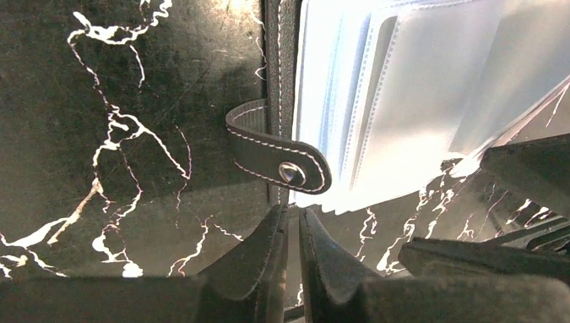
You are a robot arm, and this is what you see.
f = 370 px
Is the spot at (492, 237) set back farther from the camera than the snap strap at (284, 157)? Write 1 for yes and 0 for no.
1

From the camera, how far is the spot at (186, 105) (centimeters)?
12.6

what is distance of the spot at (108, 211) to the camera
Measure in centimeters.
14.3

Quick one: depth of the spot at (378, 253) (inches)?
10.0

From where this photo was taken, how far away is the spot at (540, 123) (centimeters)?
22.1

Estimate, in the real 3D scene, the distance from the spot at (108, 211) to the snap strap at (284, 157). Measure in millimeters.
76

